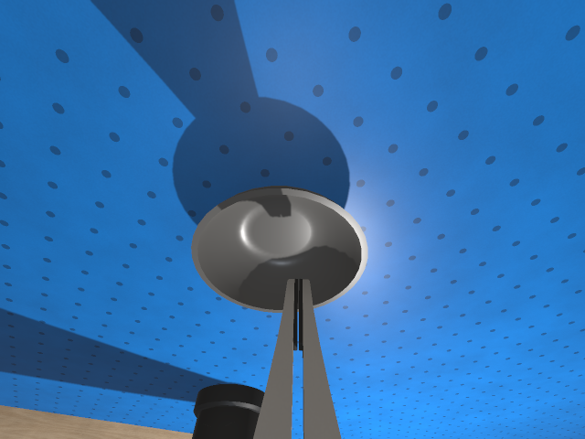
Q: Which object has the greater depth, the surface at (18, 197) or the surface at (189, 108)?
A: The surface at (18, 197).
Q: Where along the depth axis is the surface at (541, 71), counting from the camera?
A: 9.6 cm.
Q: What is the depth value of the bowl at (278, 247)?
A: 14.8 cm.
Q: Which is nearer to us in this shot, the surface at (449, 322) or the surface at (508, 184)?
A: The surface at (508, 184).
Q: Of the two, the surface at (49, 62) and the surface at (515, 165), which is closest to the camera?
A: The surface at (49, 62).
